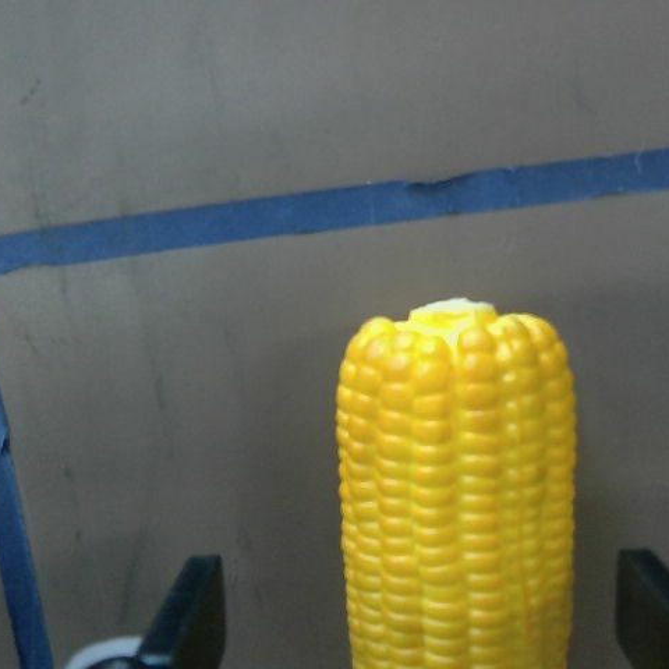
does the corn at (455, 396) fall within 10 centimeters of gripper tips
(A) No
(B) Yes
B
